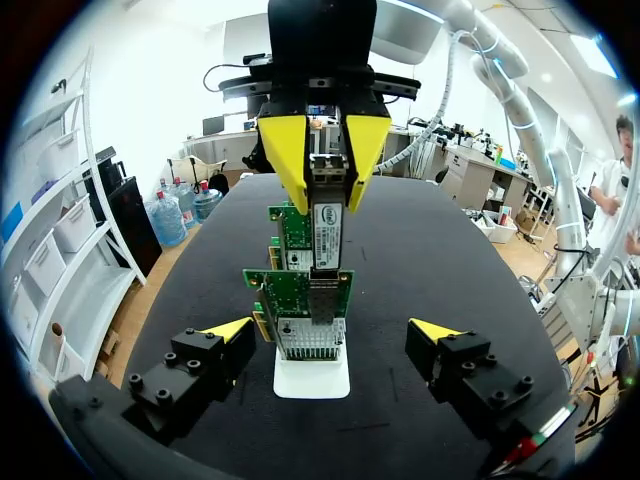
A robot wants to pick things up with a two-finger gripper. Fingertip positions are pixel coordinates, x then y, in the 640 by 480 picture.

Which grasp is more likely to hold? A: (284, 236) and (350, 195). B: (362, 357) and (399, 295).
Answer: A

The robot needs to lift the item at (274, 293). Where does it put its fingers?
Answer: [[298, 199], [303, 235]]

